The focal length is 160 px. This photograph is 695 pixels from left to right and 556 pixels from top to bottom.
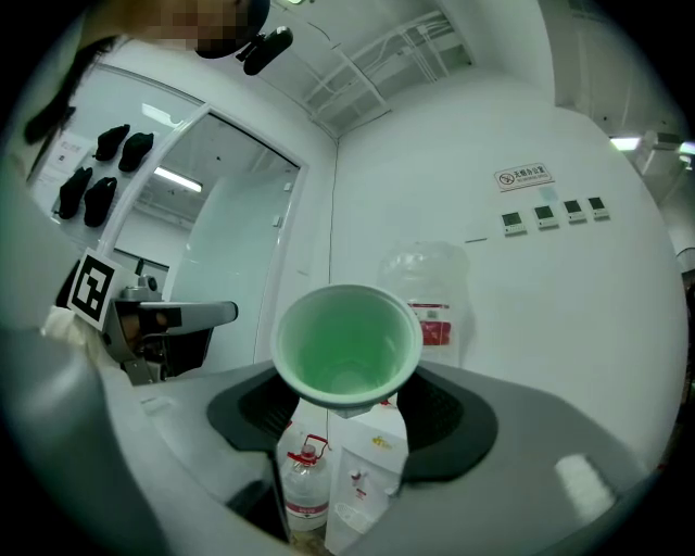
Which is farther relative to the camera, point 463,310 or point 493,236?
point 493,236

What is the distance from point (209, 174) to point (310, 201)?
262.2 centimetres

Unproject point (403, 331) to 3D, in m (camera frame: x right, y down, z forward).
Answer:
(0.035, 0.035, 0.096)

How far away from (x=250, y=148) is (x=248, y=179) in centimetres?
194.4

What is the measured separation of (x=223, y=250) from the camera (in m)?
1.031

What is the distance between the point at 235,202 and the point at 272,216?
1.373ft

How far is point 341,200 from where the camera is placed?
120.1cm

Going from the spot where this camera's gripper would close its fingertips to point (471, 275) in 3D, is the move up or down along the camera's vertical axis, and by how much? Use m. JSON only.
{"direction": "up", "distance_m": 0.054}

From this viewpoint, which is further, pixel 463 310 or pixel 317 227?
pixel 317 227

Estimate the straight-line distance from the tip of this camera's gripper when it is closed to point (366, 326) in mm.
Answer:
27

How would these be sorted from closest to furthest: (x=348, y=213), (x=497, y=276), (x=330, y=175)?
(x=497, y=276)
(x=348, y=213)
(x=330, y=175)

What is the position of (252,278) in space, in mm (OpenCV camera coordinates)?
(-632, 20, 995)

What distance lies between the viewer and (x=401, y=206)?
2.707 ft

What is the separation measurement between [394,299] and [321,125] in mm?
2319

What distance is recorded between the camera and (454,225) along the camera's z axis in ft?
2.015

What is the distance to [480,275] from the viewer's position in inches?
19.86

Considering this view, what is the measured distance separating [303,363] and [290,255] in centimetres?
107.7

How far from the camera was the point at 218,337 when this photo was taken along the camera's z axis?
879 mm

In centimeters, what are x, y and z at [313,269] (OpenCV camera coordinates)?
(-25.0, -4.2, 116.8)

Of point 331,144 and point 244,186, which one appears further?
point 331,144

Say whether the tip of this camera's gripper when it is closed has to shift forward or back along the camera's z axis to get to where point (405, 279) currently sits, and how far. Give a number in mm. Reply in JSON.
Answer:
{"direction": "forward", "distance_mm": 324}

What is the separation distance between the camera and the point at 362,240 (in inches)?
36.95

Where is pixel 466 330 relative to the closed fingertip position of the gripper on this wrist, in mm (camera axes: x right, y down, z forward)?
(425, 141, 380)

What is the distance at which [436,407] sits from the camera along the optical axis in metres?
0.063

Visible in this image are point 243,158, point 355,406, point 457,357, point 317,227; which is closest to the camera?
point 355,406

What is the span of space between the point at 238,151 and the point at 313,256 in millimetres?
2907

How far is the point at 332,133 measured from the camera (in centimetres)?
162.2
